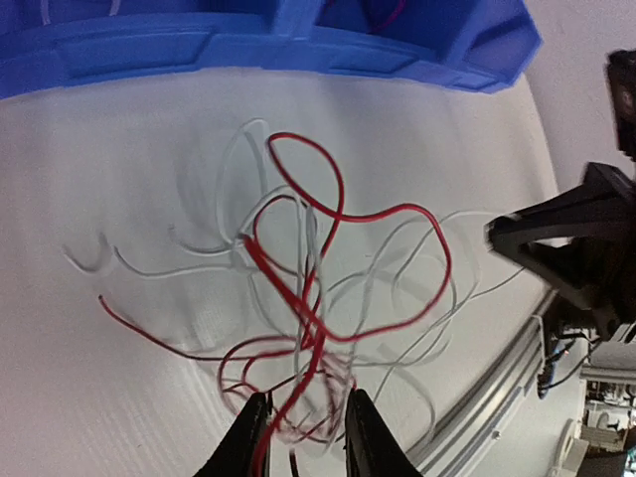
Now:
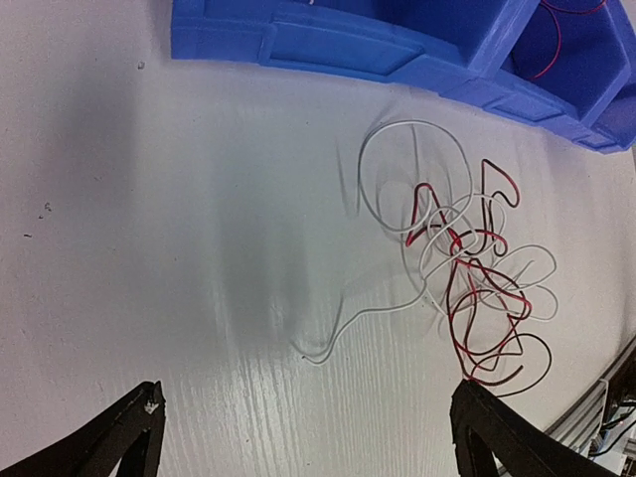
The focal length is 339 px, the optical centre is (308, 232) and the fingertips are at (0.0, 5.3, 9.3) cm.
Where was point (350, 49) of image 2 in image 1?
[140, 49]
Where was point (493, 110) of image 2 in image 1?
[334, 71]
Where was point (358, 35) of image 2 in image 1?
[142, 34]
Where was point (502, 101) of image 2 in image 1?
[338, 60]
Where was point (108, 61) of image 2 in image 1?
out of view
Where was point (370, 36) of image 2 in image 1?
[153, 31]
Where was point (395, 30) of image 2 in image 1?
[179, 18]
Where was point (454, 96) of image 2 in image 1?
[280, 66]
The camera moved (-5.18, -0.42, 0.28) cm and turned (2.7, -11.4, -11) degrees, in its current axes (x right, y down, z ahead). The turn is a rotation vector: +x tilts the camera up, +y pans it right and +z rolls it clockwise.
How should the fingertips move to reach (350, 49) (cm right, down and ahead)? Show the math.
Same point in image 1: (140, 49)
Lens distortion: too large to triangulate
Depth by eye ≈ 13.8 cm
Right of the camera ≈ 1.9 cm
Down from the camera ≈ -8.4 cm
From the fingertips = (right, down, depth) - fingertips = (1.9, -8.4, 13.8) - (0.0, 5.3, 9.3) = (1.9, -13.7, 4.5) cm
If I closed now, would that point be between the fingertips? no
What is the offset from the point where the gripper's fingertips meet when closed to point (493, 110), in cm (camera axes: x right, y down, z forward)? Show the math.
Same point in image 1: (334, 71)
Lens distortion: too large to triangulate
Depth by eye ≈ 20.1 cm
Right of the camera ≈ 12.9 cm
Down from the camera ≈ -8.5 cm
From the fingertips = (right, down, depth) - fingertips = (12.9, -8.5, 20.1) - (0.0, 5.3, 9.3) = (12.9, -13.8, 10.8) cm
If I closed now, would that point be between the fingertips? no
